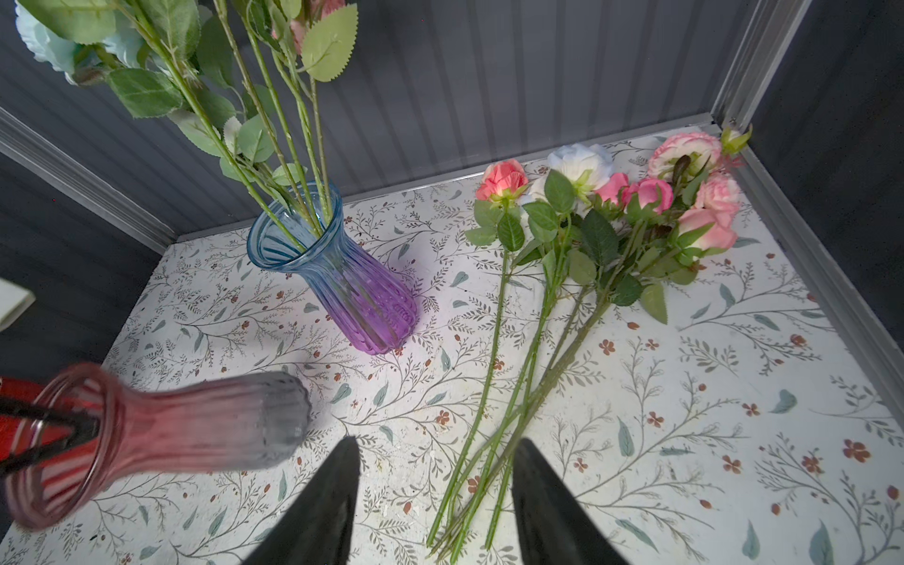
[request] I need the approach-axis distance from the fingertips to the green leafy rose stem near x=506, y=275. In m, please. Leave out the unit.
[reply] 0.346
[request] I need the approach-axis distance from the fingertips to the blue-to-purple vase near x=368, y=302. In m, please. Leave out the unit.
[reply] 0.253
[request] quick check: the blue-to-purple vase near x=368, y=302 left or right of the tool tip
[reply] left
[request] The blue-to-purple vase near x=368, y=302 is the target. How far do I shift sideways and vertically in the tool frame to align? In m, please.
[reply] 0.074 left, 0.104 down
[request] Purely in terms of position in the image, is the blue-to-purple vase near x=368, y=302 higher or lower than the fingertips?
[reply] higher
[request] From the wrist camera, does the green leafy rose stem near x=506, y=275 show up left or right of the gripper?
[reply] right
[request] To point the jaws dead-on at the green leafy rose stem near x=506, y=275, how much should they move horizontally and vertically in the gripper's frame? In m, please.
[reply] 0.107 right, 0.119 down
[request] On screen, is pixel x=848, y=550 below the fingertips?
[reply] yes
